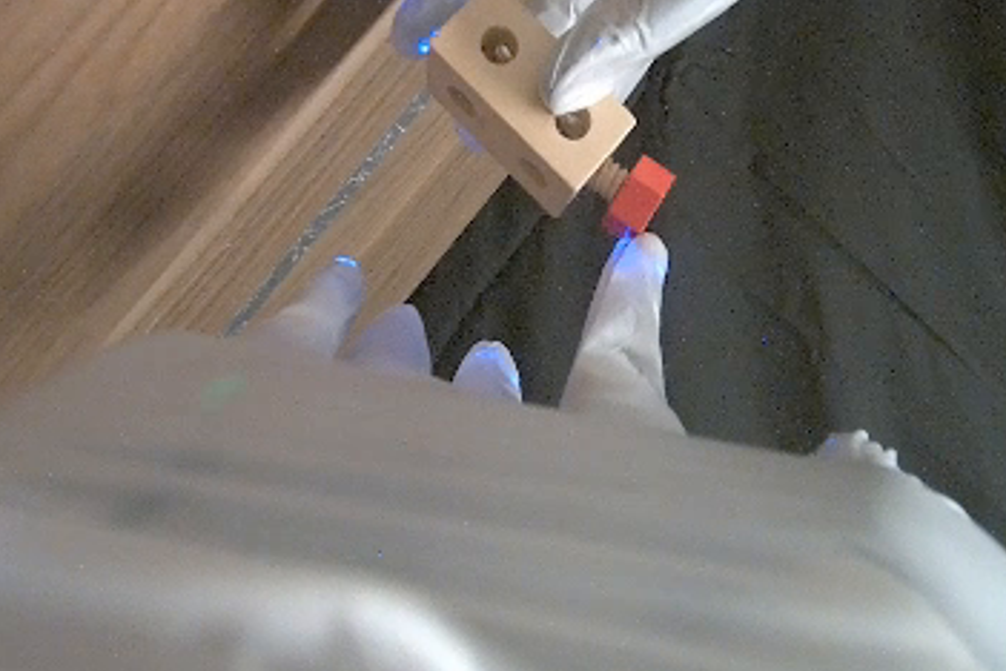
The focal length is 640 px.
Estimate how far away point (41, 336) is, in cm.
24.0
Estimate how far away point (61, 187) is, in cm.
20.5
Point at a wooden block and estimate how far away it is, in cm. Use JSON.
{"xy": [494, 44], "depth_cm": 20.6}
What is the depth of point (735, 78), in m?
0.658
